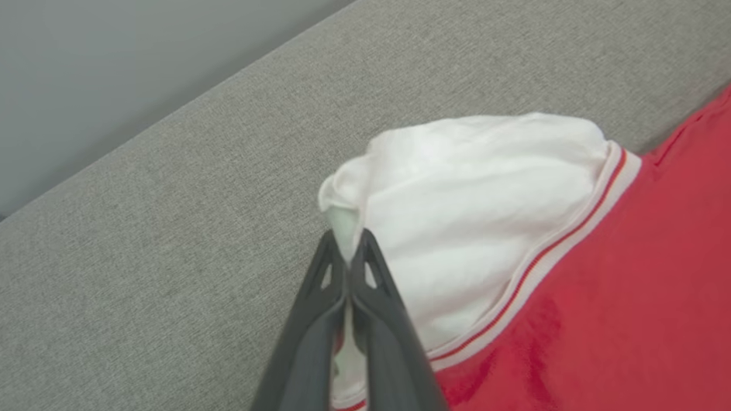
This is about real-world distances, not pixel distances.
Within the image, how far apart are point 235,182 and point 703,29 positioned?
0.969ft

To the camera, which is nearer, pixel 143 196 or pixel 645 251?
pixel 645 251

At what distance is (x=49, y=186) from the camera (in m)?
0.46

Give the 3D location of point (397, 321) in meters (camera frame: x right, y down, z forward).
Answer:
(0.006, 0.023, 0.075)

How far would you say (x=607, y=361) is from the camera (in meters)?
0.17

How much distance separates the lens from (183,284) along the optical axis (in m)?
0.19

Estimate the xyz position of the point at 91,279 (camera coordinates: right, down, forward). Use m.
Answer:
(-0.152, 0.041, 0.195)

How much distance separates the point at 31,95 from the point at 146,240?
11.92 inches

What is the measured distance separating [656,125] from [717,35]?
0.274ft

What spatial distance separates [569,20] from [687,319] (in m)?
0.18

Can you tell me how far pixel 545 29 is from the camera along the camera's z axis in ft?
0.80

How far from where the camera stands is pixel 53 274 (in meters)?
0.20

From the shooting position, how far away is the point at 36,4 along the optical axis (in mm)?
298

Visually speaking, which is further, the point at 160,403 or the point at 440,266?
the point at 160,403

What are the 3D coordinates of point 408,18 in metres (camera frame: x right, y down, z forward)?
(0.029, -0.127, 0.262)

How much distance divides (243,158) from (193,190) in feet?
0.11

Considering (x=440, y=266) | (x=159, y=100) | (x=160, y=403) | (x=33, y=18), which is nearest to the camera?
(x=440, y=266)

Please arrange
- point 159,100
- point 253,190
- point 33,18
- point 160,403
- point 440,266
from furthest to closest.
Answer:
point 159,100 > point 33,18 > point 253,190 > point 160,403 > point 440,266

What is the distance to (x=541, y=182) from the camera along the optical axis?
148 mm

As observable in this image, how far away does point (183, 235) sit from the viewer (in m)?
0.20

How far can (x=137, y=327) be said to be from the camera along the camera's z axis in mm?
182

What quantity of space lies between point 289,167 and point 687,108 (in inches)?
8.72

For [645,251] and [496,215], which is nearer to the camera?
[496,215]
